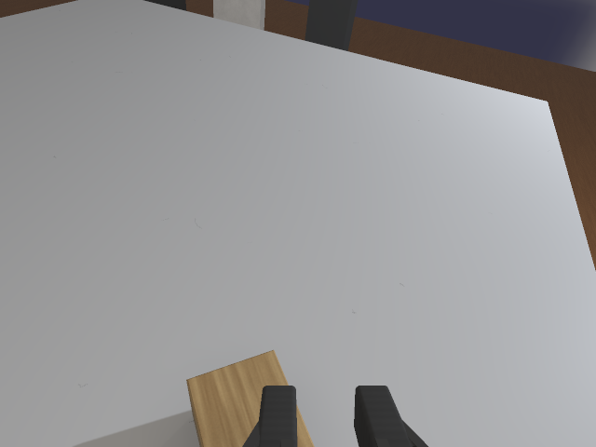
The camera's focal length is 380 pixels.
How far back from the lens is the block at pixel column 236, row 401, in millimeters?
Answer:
169 mm
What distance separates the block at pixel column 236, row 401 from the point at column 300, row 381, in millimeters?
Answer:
62 mm
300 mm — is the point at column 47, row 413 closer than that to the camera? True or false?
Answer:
True
